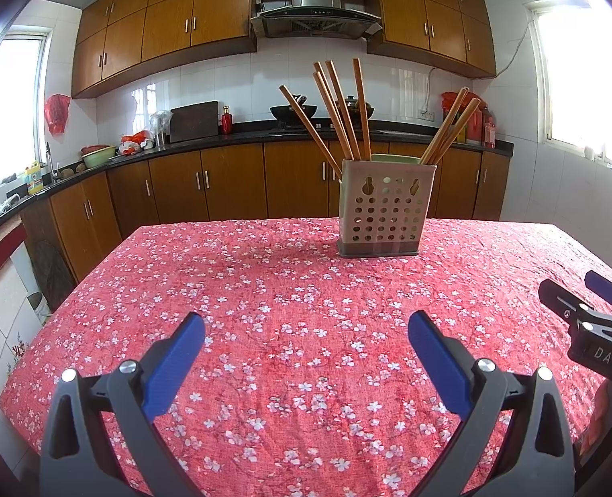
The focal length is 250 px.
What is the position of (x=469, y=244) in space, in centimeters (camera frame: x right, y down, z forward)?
(31.2, -0.8, 39.8)

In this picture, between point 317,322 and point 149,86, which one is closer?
point 317,322

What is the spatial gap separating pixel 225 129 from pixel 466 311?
1.92 metres

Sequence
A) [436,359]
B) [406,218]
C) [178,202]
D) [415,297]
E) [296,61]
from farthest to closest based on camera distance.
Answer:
[296,61], [178,202], [406,218], [415,297], [436,359]

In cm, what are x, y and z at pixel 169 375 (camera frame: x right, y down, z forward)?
(-5.0, 4.7, 7.1)

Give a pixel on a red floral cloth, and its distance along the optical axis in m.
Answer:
[292,305], 0.275 m

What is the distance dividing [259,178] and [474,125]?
5.713ft

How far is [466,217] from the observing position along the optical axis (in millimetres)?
1645

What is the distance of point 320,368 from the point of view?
0.652 feet

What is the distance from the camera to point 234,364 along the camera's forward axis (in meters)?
0.20

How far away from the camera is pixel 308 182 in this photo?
144.9 centimetres

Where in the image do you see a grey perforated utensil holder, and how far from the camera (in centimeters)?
(382,209), 33.3 centimeters

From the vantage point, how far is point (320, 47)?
148.5 cm

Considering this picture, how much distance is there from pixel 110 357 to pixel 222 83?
2.03m

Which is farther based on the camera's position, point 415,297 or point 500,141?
point 500,141

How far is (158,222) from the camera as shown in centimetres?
146.8

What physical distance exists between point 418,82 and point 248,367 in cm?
235.7

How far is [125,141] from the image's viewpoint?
4.954ft

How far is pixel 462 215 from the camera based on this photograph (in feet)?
5.35
